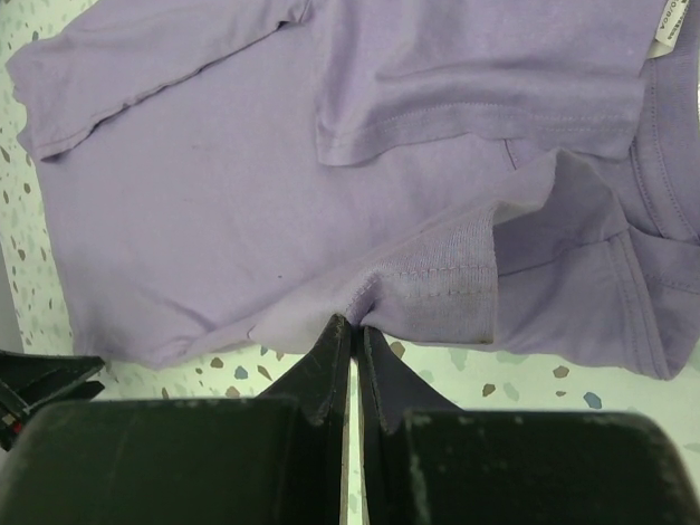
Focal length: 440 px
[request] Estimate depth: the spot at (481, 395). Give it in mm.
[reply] 261 mm.
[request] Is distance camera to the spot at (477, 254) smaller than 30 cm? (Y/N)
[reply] Y.
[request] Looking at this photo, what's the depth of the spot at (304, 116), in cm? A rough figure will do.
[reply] 30 cm.
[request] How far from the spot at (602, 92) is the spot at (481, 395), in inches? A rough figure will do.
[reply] 7 in.
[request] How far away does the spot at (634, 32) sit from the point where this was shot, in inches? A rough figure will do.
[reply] 8 in.
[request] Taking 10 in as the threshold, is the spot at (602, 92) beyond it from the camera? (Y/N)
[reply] N.
